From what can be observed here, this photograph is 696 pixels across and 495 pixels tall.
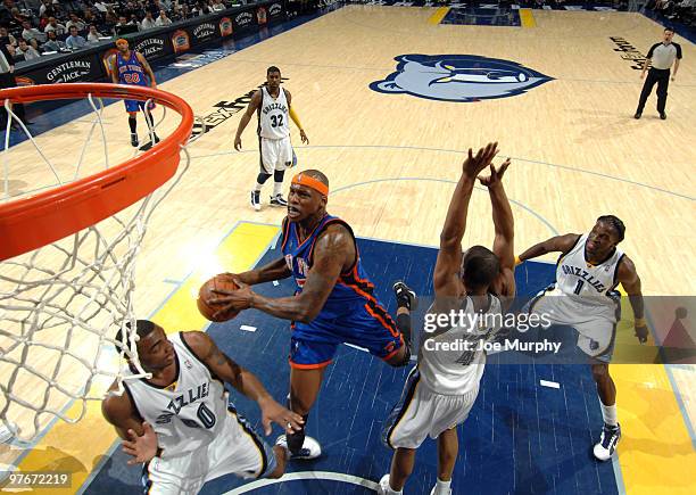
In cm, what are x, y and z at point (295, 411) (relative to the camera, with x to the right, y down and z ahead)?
(-35, 107, 343)

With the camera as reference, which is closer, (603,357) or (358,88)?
(603,357)

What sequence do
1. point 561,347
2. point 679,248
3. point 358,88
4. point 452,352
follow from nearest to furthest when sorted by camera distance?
point 452,352 → point 561,347 → point 679,248 → point 358,88

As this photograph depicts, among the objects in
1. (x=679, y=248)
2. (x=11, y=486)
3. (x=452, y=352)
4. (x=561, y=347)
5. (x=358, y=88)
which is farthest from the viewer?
(x=358, y=88)

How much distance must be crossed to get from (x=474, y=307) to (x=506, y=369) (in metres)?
1.94

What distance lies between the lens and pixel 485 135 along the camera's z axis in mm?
9406

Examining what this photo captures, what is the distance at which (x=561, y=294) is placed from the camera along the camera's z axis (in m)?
3.95

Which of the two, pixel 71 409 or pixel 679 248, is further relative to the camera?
pixel 679 248

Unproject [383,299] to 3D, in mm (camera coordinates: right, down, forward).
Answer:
(343, 501, 5023)

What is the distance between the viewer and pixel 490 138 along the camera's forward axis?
934 cm

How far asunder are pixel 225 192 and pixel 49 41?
8429 mm

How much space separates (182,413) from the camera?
2666 mm

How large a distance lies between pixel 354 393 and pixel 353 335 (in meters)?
0.87

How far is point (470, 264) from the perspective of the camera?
2580 mm

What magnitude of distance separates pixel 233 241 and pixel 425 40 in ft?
44.6

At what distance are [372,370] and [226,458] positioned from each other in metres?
1.66

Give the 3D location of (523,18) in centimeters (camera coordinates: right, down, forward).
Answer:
(722, -940, 2158)

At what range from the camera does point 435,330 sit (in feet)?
8.71

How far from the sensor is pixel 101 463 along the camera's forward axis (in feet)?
11.5

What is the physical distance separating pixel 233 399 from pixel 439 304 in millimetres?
2076

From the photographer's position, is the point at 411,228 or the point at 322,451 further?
the point at 411,228

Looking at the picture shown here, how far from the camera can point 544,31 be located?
61.8ft

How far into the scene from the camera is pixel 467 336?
265 cm
